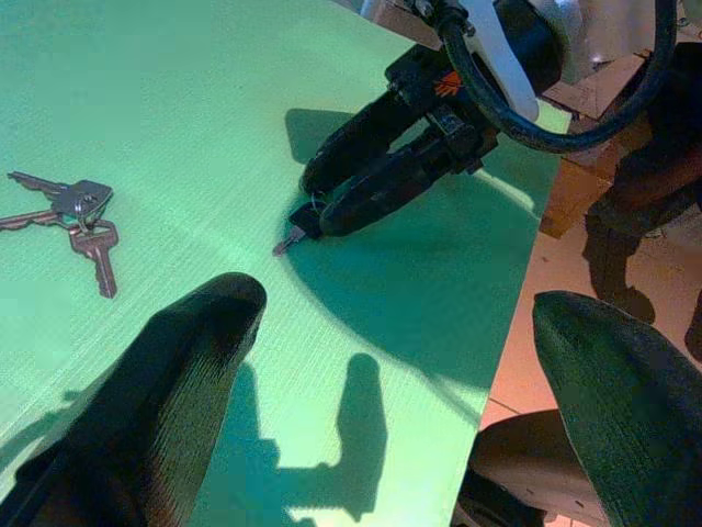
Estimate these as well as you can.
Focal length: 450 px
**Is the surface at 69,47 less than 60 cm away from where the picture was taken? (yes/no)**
yes

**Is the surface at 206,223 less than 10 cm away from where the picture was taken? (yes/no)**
no

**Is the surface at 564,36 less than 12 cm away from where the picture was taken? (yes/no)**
no

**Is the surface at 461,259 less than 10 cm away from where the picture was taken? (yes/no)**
no

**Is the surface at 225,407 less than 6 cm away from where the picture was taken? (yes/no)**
no

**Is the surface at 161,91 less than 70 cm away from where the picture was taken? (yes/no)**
yes

